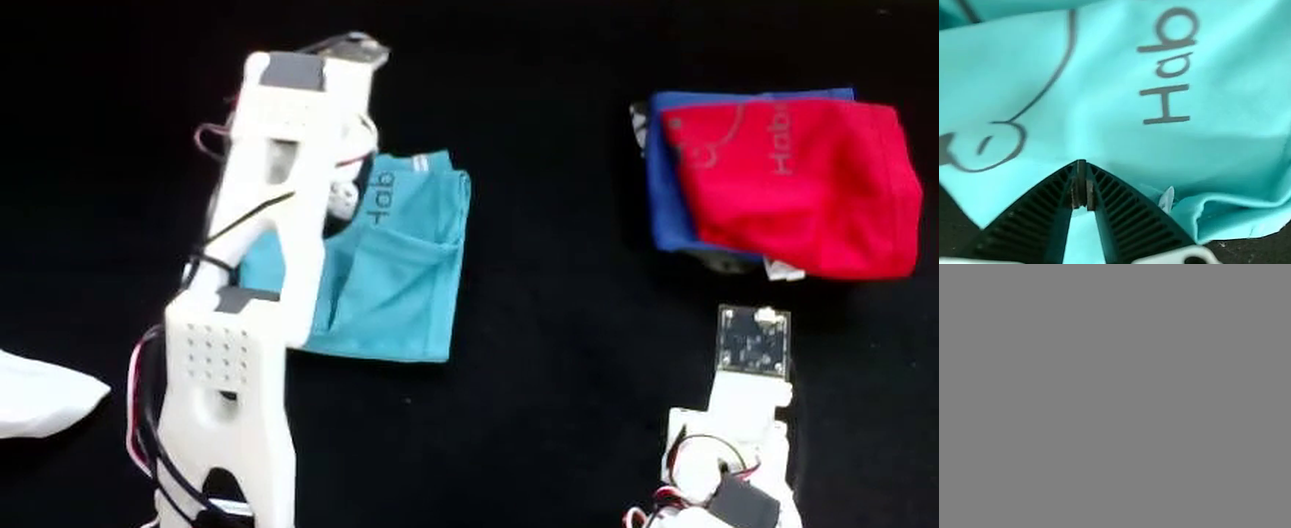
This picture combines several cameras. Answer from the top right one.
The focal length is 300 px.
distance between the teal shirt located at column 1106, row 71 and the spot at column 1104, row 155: 0.045 m.
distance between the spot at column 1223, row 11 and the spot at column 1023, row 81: 0.105 m.
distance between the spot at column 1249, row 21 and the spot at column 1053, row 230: 0.137 m.
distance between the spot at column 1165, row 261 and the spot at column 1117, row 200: 0.034 m.
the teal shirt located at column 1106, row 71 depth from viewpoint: 0.156 m.
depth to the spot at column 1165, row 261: 0.077 m.
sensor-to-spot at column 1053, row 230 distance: 0.095 m.
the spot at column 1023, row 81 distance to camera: 0.155 m.
